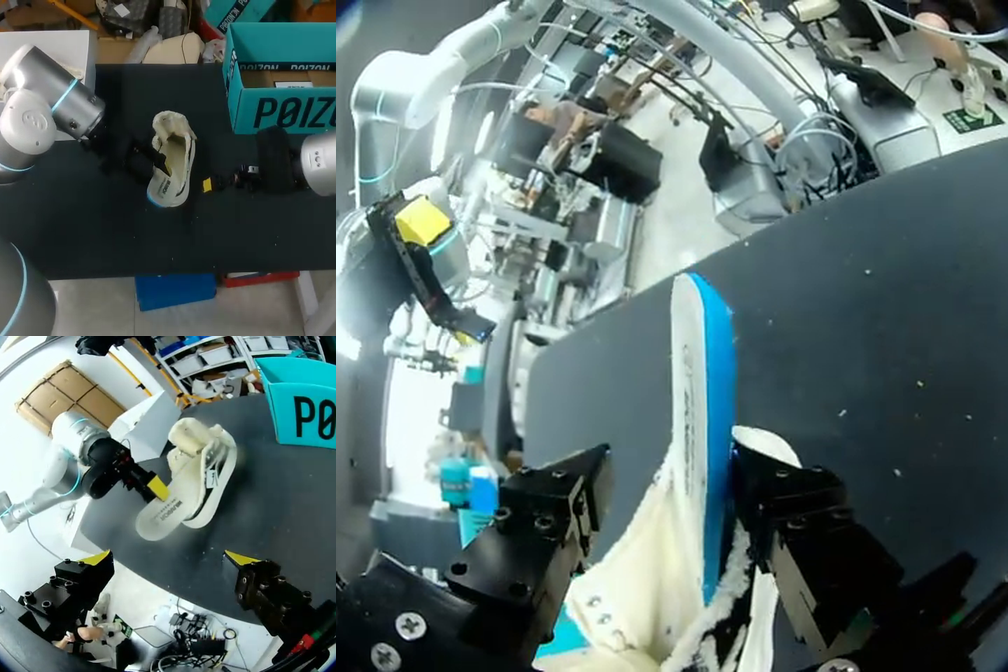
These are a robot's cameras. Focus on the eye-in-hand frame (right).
**How far do you reckon point <646, 166> is from point <776, 392>? Use centimetres.**
220.4 cm.

**When you look at this photo, can you tell me which of the two, point <529, 299> or point <646, 166>, is positioned farther away from the camera that took it?**
Point <529, 299>.

**If I drew a straight line from point <508, 496> to point <529, 299>, how long would it be? Use centimetres.**
345.0 cm.

